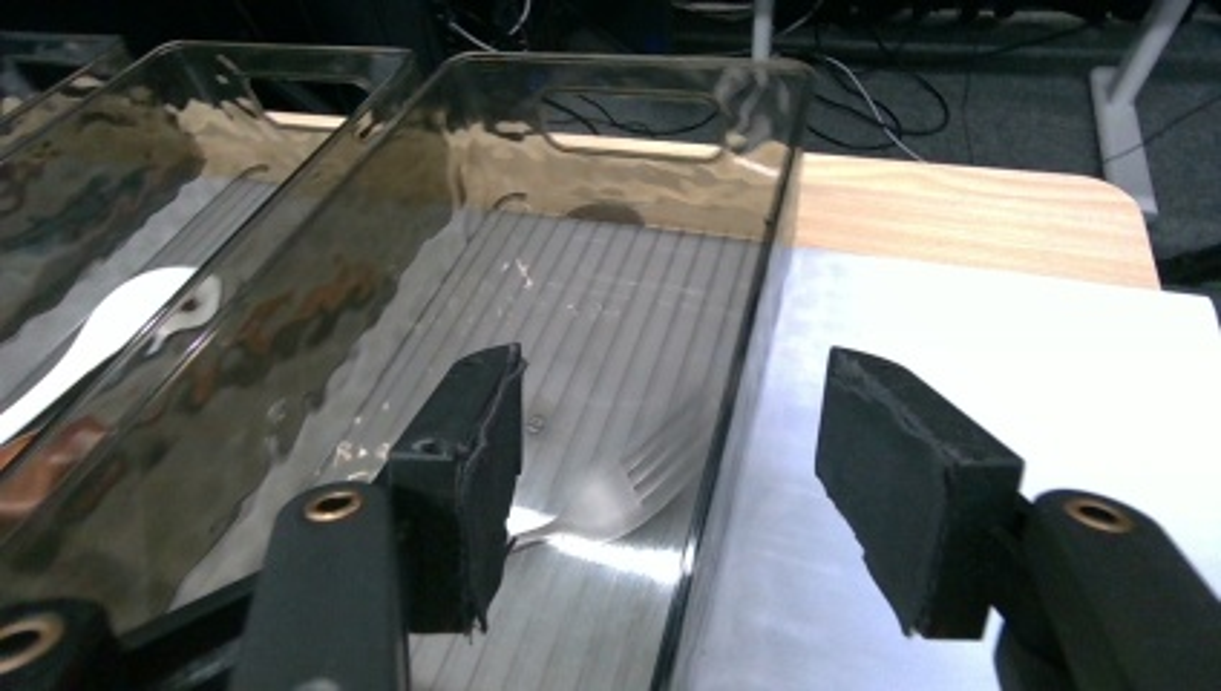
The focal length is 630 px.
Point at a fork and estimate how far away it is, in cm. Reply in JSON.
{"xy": [634, 485], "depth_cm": 21.6}
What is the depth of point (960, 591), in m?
0.072
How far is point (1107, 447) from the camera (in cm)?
20.4
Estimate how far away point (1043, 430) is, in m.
0.210
